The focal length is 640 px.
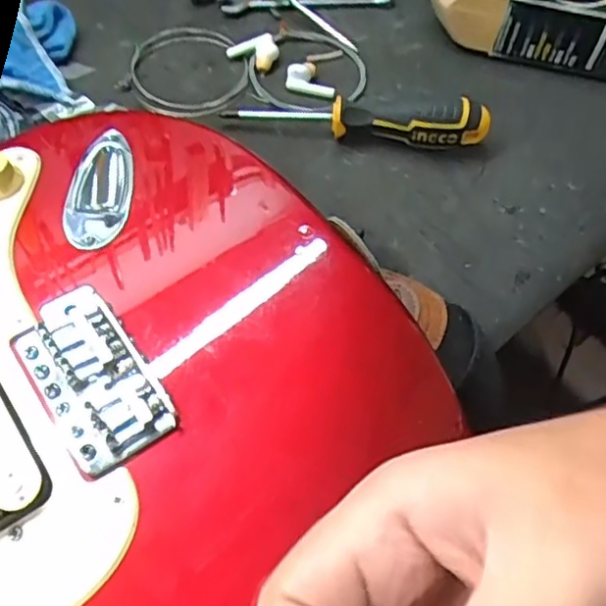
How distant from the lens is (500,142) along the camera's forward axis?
0.412 m

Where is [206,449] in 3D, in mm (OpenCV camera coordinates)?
(-38, 58, 251)

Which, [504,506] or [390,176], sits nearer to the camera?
[504,506]

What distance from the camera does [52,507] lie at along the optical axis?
0.235 metres

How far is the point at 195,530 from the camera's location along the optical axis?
23.6cm

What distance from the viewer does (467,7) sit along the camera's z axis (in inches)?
17.73

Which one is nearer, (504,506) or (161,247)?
(504,506)

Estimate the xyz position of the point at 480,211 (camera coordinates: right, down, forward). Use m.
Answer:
(0.108, -0.056, 0.387)

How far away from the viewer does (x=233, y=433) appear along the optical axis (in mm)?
254

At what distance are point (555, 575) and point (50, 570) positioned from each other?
0.168m

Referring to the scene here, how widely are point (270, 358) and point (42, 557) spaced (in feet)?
0.370

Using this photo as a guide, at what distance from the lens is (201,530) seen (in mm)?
236

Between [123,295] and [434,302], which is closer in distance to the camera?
[434,302]

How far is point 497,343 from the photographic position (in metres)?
0.341

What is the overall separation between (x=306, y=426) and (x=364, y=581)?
88 mm

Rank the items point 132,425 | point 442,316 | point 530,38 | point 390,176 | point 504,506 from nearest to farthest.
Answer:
1. point 504,506
2. point 132,425
3. point 442,316
4. point 390,176
5. point 530,38

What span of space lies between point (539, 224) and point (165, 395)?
0.250 meters

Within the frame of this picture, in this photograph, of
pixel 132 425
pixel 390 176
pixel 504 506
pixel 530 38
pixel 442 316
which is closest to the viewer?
pixel 504 506

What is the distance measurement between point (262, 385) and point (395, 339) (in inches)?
2.52

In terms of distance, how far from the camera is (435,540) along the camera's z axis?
17.5 cm

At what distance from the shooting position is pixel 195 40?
0.467 m

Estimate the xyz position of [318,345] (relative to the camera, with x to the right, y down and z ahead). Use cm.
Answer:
(0.7, 1.8, 27.6)

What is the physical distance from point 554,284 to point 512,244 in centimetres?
3.3
